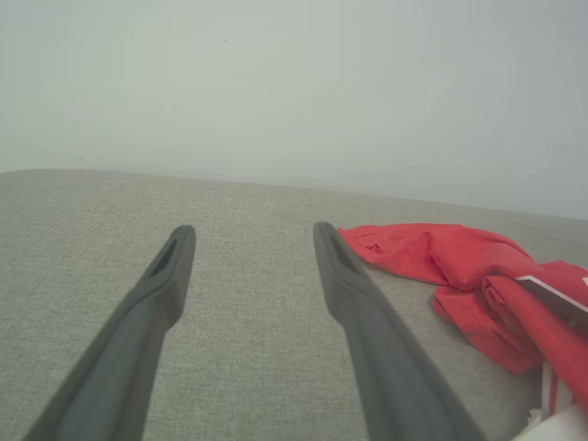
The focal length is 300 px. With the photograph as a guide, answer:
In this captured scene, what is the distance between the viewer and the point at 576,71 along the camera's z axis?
1.716 ft

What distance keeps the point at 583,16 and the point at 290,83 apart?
0.48 m

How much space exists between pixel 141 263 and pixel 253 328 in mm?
112

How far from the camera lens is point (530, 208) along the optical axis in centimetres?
68.0

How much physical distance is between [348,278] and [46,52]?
2.047 ft

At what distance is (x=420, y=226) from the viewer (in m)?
0.32

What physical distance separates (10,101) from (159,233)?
18.95 inches

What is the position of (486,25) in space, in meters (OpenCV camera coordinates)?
(0.304, -0.308, 0.473)

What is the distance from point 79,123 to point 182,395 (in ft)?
1.79

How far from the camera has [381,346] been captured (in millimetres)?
66

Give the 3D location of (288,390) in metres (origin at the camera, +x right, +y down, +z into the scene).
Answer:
(-0.004, 0.102, 0.182)

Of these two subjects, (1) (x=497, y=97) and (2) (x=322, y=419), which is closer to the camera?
(2) (x=322, y=419)

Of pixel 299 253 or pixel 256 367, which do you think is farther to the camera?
pixel 299 253

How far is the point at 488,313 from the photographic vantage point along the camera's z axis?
0.741ft

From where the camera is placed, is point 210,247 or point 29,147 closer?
point 210,247

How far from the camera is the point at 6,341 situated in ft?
0.57

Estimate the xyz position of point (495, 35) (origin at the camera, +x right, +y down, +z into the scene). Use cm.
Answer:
(32.3, -29.7, 48.2)

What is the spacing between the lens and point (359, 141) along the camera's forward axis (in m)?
0.56

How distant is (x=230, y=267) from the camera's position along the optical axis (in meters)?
0.26

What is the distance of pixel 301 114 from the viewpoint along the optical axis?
1.732 ft

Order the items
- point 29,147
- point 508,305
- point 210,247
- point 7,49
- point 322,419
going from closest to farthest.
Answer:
point 322,419 < point 508,305 < point 210,247 < point 7,49 < point 29,147

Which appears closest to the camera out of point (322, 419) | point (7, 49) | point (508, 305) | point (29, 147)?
point (322, 419)

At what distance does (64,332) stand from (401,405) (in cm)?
21.9
